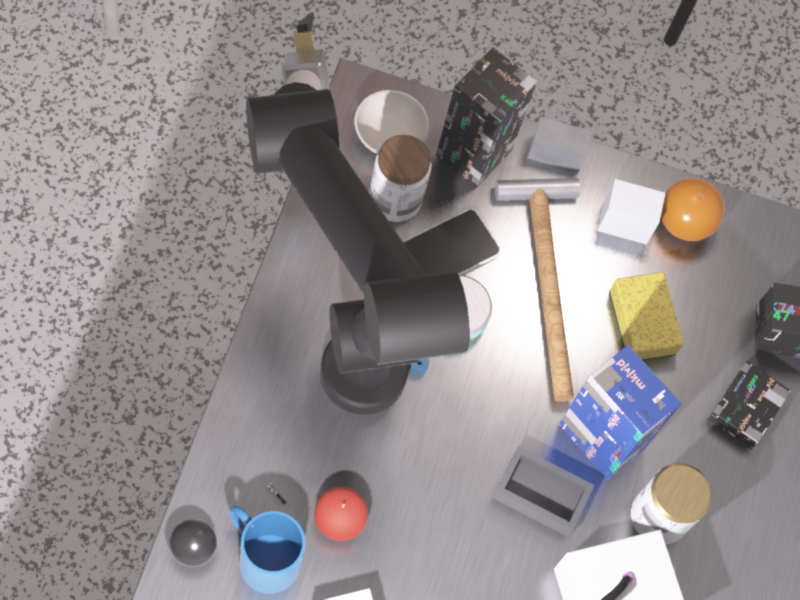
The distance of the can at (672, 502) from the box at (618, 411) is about 0.13 meters.
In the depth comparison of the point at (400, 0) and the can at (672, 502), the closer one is the can at (672, 502).
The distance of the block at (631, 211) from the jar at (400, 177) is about 0.31 meters.
